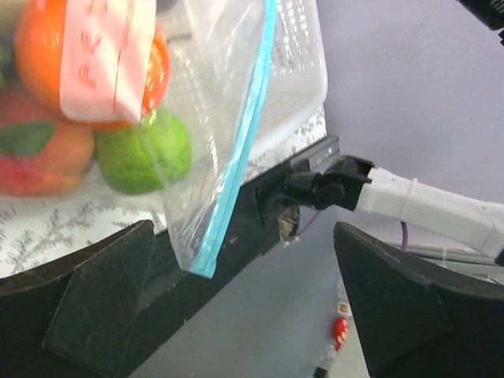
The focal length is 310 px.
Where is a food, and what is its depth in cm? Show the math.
Position in the image: (131, 153)
Edges: (101, 172), (189, 136)
Size in the image = sqrt((189 - 101)^2 + (172 - 136)^2) = 95 px
Physical size: about 6.1 cm
Depth = focal length * physical size / size in the image = 310 * 6.1 / 95 = 19.9 cm
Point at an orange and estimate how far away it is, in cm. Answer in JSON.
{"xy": [41, 27], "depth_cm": 13.5}
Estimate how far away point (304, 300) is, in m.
0.663
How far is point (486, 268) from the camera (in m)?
0.649
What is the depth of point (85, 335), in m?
0.088
